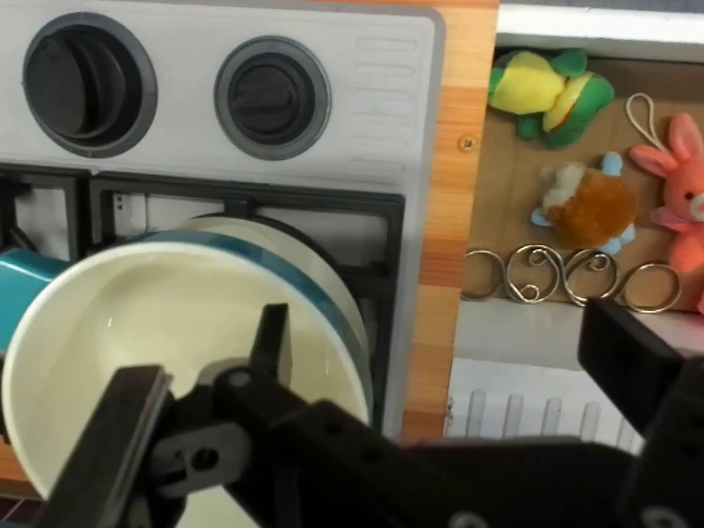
Question: Find the distance between point 688,242 and the camera.
A: 31.8 cm
B: 18.0 cm
Answer: A: 31.8 cm

Question: As seen in the photo, which lies farther from the camera: point 462,493 or point 131,182?
A: point 131,182
B: point 462,493
Answer: A: point 131,182

Question: What's farther from the viewpoint: point 554,454 or point 93,215?
A: point 93,215
B: point 554,454
Answer: A: point 93,215

Question: Kindly provide the distance between point 433,382 and point 554,454.
A: 11.4 cm
B: 7.3 cm
C: 17.8 cm
Answer: C: 17.8 cm

Question: So how far away from us is point 433,382 in this picture?
A: 61.7 cm
B: 26.9 cm
C: 40.8 cm
Answer: B: 26.9 cm

